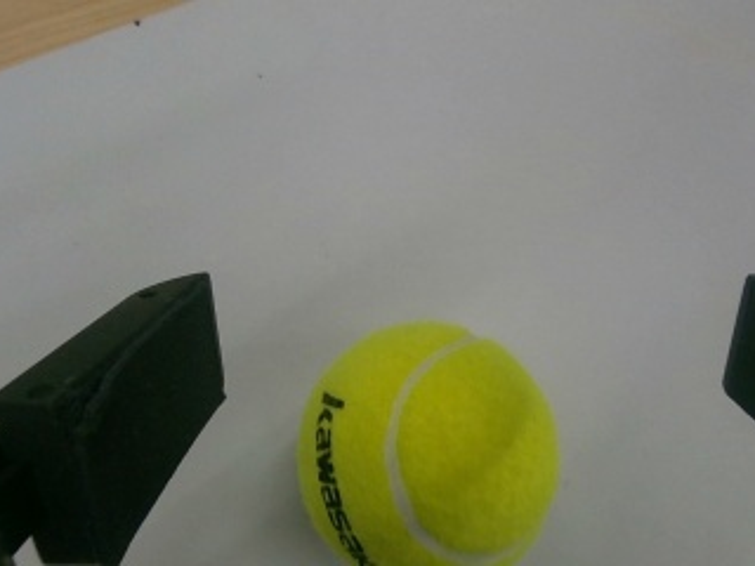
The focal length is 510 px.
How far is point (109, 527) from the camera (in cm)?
6.2
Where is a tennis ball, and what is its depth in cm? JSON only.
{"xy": [425, 453], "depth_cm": 10.6}
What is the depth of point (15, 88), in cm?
19.3
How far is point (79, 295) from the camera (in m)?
0.166
